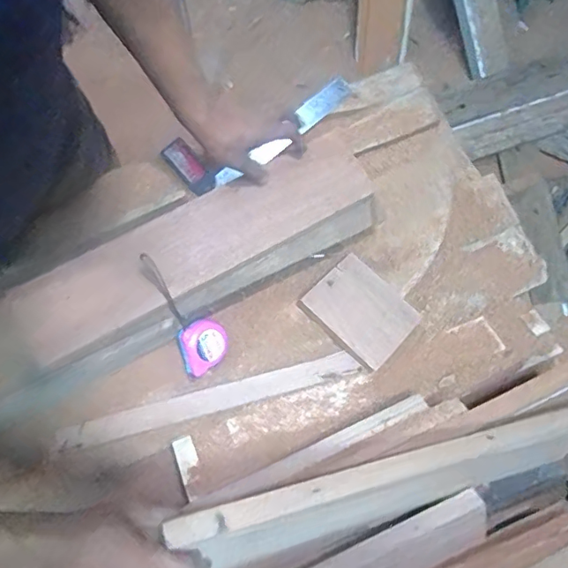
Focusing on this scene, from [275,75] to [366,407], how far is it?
136.2cm

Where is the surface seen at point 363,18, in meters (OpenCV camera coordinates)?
(0.240, -0.800, 1.551)

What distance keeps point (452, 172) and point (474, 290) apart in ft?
0.66

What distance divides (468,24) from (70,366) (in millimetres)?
1420

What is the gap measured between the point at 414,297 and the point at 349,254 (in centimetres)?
12.9

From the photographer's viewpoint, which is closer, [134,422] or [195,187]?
[134,422]

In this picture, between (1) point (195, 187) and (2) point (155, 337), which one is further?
(1) point (195, 187)

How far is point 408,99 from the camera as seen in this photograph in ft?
2.79

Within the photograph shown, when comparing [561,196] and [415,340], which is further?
[561,196]

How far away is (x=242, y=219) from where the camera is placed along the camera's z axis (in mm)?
703

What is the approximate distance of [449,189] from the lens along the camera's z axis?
0.85 metres

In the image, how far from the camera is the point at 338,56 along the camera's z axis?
64.30 inches

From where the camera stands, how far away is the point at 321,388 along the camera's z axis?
2.419 ft

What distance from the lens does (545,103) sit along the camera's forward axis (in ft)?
4.83

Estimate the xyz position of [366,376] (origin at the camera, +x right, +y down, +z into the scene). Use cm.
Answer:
(11.9, 13.3, 74.4)

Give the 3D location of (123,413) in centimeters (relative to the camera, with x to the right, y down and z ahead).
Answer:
(-22.2, 17.9, 71.4)

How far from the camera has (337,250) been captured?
2.592ft

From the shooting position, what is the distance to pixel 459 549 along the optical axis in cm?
67.3

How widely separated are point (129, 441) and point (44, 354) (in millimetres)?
172

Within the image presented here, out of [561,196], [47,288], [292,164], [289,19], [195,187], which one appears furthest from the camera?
[289,19]

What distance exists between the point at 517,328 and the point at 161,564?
0.61m

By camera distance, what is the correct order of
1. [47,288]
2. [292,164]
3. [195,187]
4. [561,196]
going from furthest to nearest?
[561,196], [195,187], [292,164], [47,288]

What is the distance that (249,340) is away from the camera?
754mm
